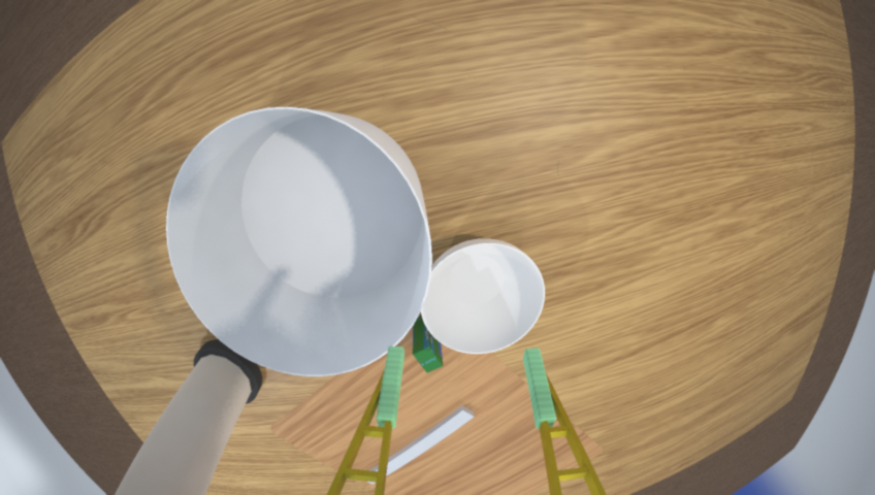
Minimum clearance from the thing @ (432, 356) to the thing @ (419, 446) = 113mm
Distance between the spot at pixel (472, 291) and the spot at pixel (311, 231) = 163mm
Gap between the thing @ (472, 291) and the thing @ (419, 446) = 120mm
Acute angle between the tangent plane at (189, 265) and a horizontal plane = 89 degrees
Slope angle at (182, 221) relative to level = 89 degrees
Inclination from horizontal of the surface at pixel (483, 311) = 37 degrees
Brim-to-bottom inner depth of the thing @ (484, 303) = 44mm
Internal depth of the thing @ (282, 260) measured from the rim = 113mm
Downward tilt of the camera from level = 69 degrees
